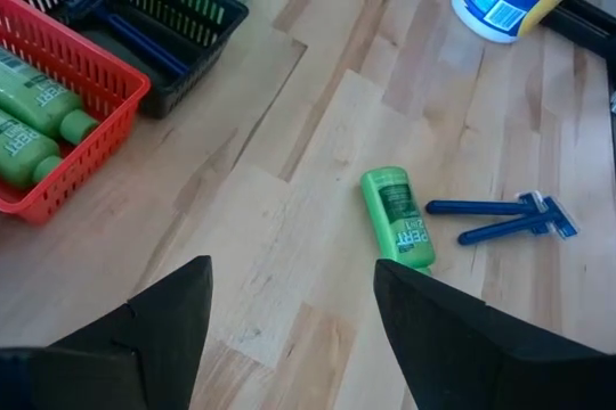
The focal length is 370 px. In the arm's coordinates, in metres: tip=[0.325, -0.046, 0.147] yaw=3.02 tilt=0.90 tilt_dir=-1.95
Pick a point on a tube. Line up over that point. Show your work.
Tube: pixel (398, 219)
Spot straight below the gripper: (203, 349)
Offset right in the image ≈ 0.132 m
Offset up in the image ≈ 0.092 m
Image right, in the arm's axes = (cos(yaw), sin(yaw)) = (cos(3.02), sin(3.02)) = (-0.993, 0.121)
Image up, in the arm's axes = (-sin(yaw), cos(yaw)) = (-0.121, -0.993)
Move = offset right · image right + offset up · image up = 0.132 · (-0.993, 0.121) + 0.092 · (-0.121, -0.993) = (-0.142, -0.075) m
Target = tip + move = (0.325, -0.046) + (-0.142, -0.075) = (0.183, -0.121) m
Length of the move = √((-0.142)² + (-0.075)²) = 0.161 m
Lined up to begin with (within 0.02 m)? 0.161 ≥ 0.02, so no
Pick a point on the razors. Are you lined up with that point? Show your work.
Razors: pixel (510, 227)
Spot straight below the gripper: (203, 349)
Offset right in the image ≈ 0.256 m
Offset up in the image ≈ 0.107 m
Image right, in the arm's axes = (cos(yaw), sin(yaw)) = (cos(3.02), sin(3.02)) = (-0.993, 0.121)
Image up, in the arm's axes = (-sin(yaw), cos(yaw)) = (-0.121, -0.993)
Move = offset right · image right + offset up · image up = 0.256 · (-0.993, 0.121) + 0.107 · (-0.121, -0.993) = (-0.267, -0.075) m
Target = tip + move = (0.325, -0.046) + (-0.267, -0.075) = (0.058, -0.121) m
Length of the move = √((-0.267)² + (-0.075)²) = 0.277 m
Lined up (within 0.02 m)? 0.277 ≥ 0.02, so no
